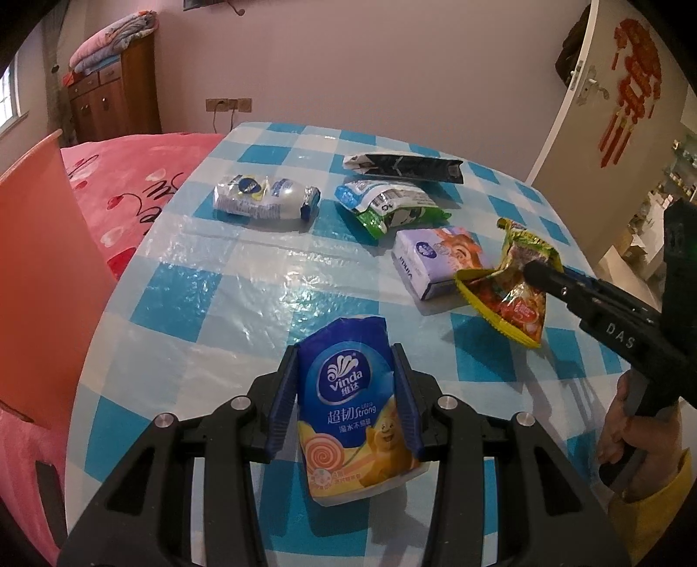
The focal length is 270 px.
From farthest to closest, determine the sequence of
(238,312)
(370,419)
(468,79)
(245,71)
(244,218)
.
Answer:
(245,71), (468,79), (244,218), (238,312), (370,419)

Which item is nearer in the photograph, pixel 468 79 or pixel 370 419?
pixel 370 419

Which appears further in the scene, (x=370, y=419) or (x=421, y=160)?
(x=421, y=160)

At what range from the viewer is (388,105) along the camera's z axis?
1144 millimetres

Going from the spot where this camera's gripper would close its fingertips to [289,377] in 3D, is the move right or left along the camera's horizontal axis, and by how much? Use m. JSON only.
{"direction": "left", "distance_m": 0.021}

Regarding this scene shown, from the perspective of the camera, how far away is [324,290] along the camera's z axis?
18.7 cm

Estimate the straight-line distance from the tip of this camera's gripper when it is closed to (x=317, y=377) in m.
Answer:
0.029

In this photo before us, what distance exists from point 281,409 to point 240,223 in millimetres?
176

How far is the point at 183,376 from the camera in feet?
0.428

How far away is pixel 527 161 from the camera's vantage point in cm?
114.2

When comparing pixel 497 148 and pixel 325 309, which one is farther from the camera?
pixel 497 148

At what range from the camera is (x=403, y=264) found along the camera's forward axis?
0.207 meters

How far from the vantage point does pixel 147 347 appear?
0.438 feet

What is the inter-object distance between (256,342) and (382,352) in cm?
8.3

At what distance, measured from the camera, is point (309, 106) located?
1225 mm

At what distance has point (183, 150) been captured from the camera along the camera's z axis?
0.500 meters

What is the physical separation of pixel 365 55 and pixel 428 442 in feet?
4.791

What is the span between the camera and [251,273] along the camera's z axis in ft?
0.606

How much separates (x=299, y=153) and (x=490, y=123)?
4.278 feet

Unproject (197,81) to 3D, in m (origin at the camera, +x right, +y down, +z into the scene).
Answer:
(-0.918, -1.272, 1.122)

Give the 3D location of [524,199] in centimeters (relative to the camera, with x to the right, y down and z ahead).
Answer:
(32.0, -15.2, 37.8)

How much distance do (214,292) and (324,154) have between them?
23.5 centimetres

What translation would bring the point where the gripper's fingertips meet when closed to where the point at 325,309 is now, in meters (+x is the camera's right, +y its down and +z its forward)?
(-0.012, -0.018, 0.047)

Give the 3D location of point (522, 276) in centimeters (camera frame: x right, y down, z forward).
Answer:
(13.2, -0.6, 16.6)

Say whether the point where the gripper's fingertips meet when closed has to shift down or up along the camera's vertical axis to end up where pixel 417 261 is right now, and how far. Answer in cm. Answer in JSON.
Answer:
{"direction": "up", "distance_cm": 5.2}

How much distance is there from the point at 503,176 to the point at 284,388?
0.526m

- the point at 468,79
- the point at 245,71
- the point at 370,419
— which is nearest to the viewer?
the point at 370,419
